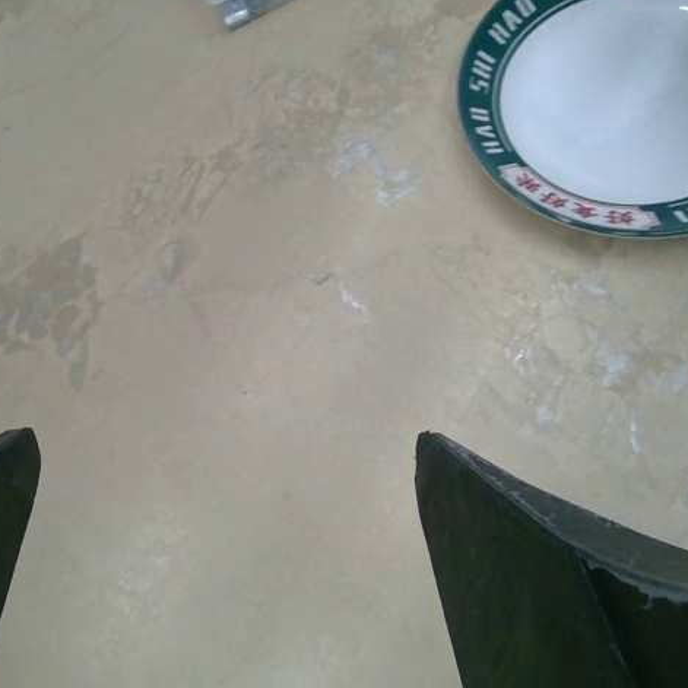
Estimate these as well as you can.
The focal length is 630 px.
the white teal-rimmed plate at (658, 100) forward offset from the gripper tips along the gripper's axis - 0.276 meters
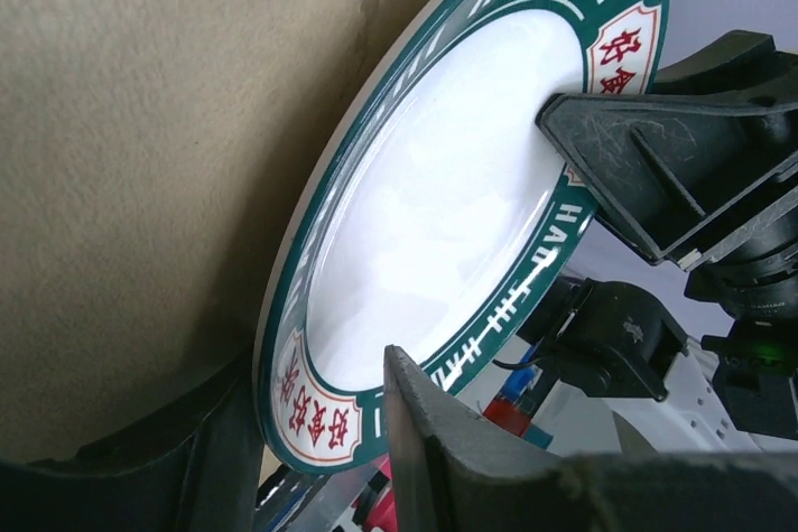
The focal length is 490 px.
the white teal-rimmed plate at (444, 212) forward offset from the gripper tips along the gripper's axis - 0.048 meters
